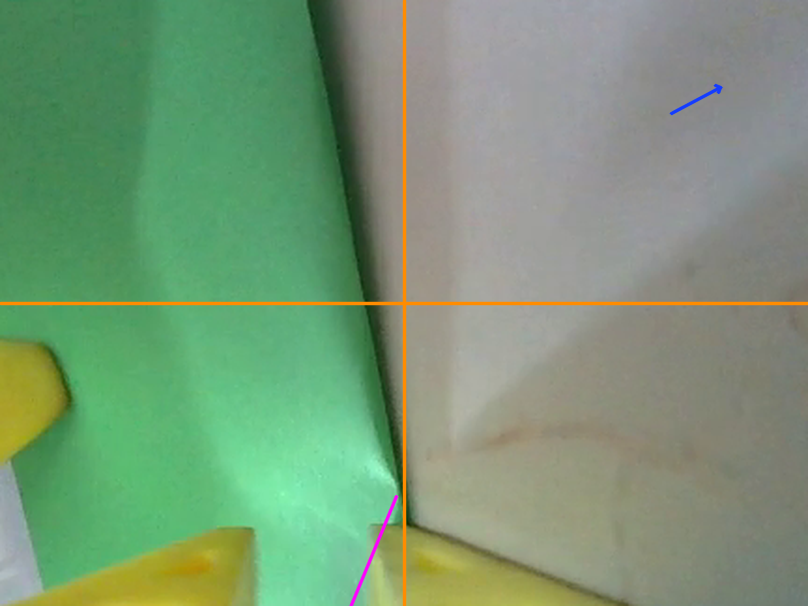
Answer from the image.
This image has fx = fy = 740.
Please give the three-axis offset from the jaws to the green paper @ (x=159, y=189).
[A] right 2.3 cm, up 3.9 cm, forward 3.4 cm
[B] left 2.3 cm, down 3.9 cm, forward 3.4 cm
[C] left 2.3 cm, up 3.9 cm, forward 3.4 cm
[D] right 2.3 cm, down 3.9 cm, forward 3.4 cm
C
